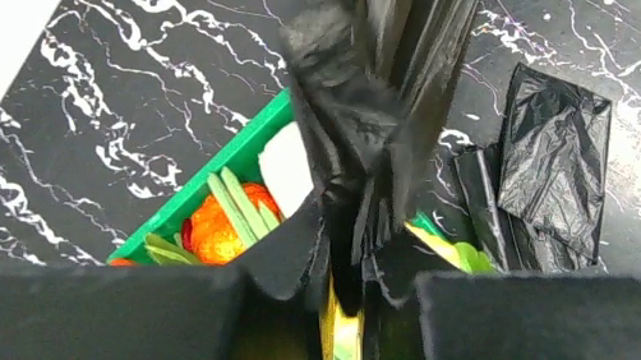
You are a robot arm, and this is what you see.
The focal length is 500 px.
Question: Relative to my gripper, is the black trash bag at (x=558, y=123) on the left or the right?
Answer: right

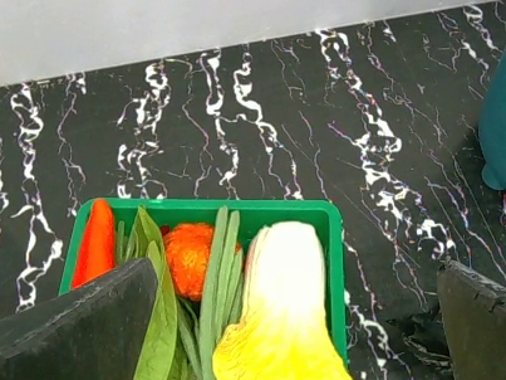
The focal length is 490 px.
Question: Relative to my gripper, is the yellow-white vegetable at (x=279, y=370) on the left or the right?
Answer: left

